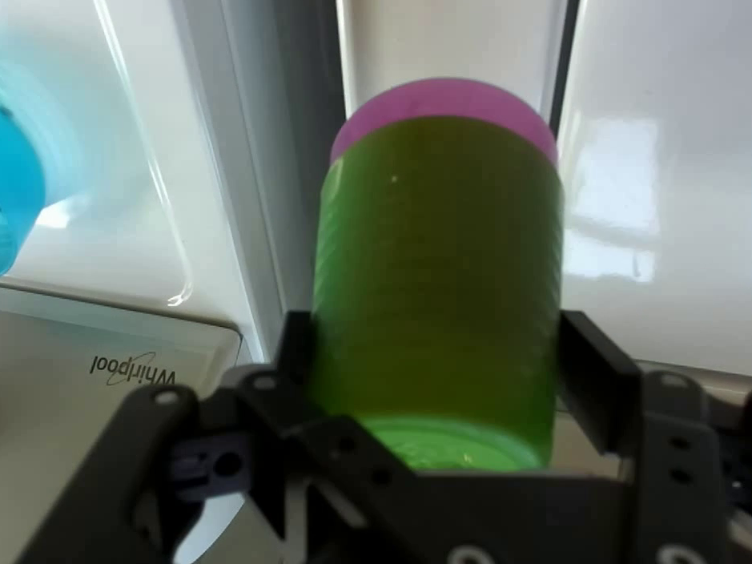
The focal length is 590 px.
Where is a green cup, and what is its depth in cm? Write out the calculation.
Pixel: (438, 254)
Edges: (315, 286), (558, 298)
Apparent size = √((558 - 315)² + (298 - 286)²) = 243 px
Real size ≈ 6.3 cm
Distance = focal length · real size / apparent size = 590 · 6.3 / 243 = 15.3 cm
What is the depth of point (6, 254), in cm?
34.1
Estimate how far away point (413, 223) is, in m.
0.15
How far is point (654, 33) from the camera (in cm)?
20.1
